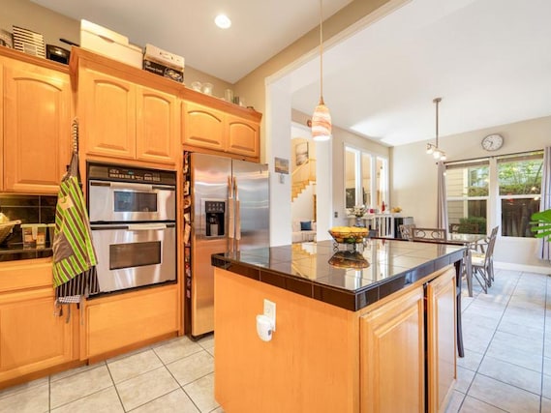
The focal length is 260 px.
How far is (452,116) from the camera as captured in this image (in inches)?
183

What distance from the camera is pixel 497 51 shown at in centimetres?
274

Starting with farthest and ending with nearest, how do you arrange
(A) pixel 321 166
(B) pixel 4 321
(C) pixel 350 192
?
1. (C) pixel 350 192
2. (A) pixel 321 166
3. (B) pixel 4 321

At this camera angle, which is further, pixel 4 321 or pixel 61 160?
pixel 61 160

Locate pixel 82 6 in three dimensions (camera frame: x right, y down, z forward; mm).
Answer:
(-1584, -1649, 2156)

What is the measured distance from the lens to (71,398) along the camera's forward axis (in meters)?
1.65

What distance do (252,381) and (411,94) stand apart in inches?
161

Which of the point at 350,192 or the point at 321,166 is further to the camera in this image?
the point at 350,192

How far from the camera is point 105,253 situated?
200 cm

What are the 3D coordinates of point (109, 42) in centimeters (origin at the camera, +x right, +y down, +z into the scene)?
(-131, -130, 206)

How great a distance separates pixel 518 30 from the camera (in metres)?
2.42

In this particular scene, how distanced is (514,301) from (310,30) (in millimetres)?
4064

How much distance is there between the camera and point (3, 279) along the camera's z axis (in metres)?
1.68

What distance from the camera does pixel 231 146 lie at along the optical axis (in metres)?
2.82

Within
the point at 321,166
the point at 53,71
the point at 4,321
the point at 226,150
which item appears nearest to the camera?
the point at 4,321

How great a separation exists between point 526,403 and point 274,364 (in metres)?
1.69

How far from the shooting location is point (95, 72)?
1999 mm

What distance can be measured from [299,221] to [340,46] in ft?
20.0

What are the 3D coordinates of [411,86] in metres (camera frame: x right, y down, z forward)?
(1.84, -1.63, 3.51)

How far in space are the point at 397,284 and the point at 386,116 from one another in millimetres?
4384

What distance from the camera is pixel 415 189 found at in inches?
246

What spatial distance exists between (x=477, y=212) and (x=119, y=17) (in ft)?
22.3

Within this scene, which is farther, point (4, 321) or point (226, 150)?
point (226, 150)
